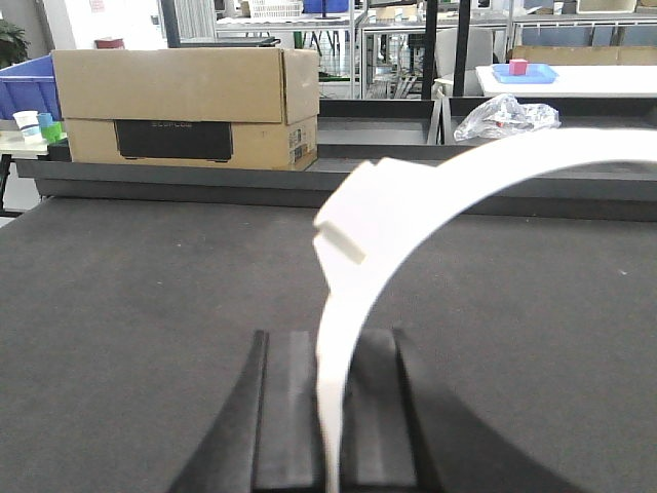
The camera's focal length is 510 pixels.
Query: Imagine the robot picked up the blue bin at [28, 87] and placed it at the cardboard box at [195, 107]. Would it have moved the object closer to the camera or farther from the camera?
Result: closer
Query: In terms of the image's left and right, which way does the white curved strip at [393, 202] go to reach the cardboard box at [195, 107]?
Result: left
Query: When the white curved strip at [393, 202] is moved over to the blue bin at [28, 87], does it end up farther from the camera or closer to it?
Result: farther
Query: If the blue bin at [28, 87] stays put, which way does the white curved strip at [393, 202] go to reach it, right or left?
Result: left
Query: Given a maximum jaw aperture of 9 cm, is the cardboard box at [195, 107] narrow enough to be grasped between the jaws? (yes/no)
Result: no
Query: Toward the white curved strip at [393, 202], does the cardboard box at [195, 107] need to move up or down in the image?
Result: down
